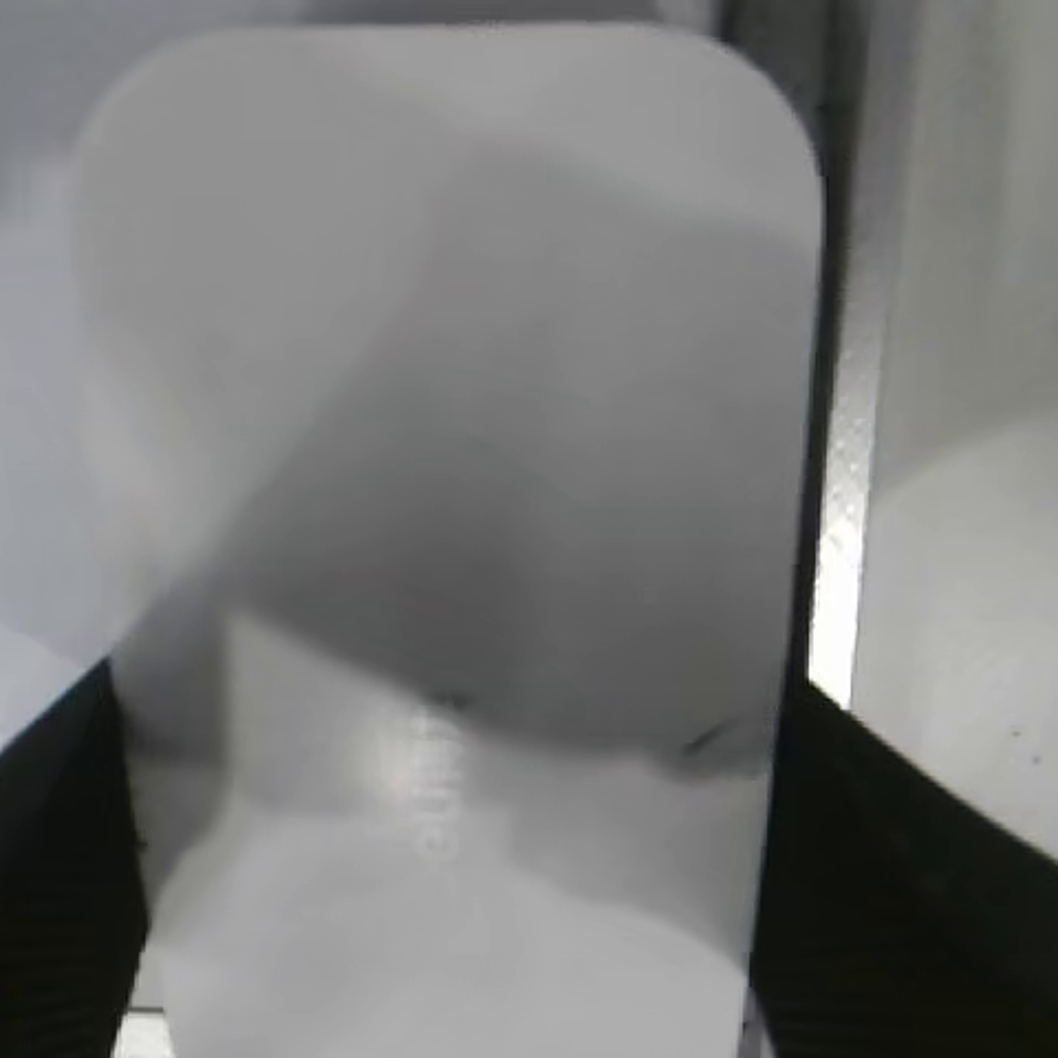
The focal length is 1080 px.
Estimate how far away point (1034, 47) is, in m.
0.112
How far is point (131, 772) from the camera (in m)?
0.103
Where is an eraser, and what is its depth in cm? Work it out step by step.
Position in the image: (457, 441)
Edges: (155, 540), (796, 540)
Size in pixels = 796 - 155 = 641 px
True size: about 5.6 cm
Depth = focal length * true size / size in pixels = 1080 * 5.6 / 641 = 9.4 cm
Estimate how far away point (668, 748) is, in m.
0.100
